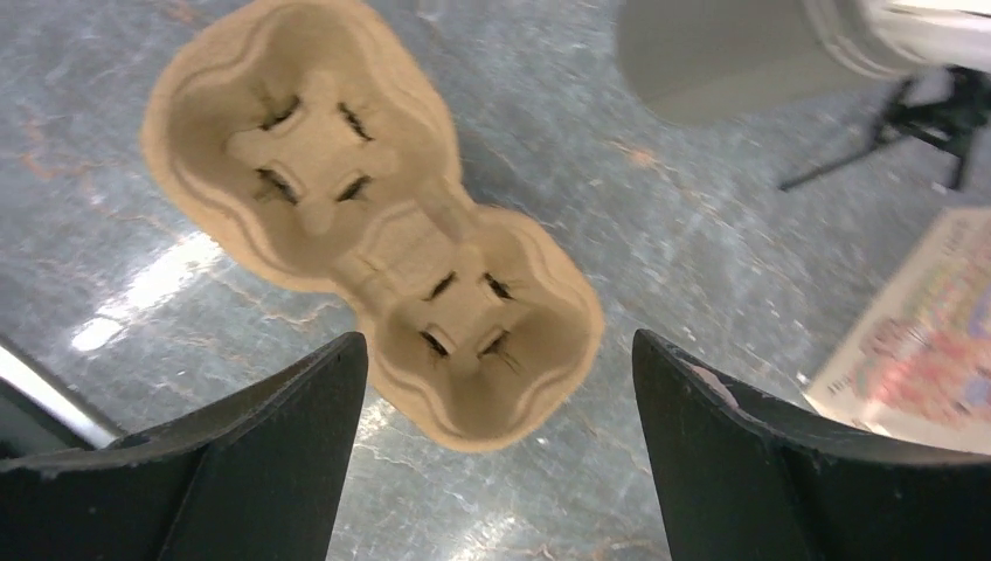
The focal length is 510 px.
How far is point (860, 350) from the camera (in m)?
0.397
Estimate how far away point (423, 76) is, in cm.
20.4
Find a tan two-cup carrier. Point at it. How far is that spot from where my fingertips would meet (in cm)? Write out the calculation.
Where the fingertips would meet: at (496, 345), depth ≈ 14.9 cm
Tan two-cup carrier: at (372, 222), depth ≈ 21.2 cm
Forward = object depth − fingertip depth = 21.2 − 14.9 = 6.3 cm
Right of the fingertips ≈ -5.3 cm
Down from the fingertips ≈ -4.4 cm
Distance = √(forward² + right² + down²) = √(6.3² + (-5.3)² + (-4.4)²) = 9.3 cm
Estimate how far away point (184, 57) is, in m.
0.176
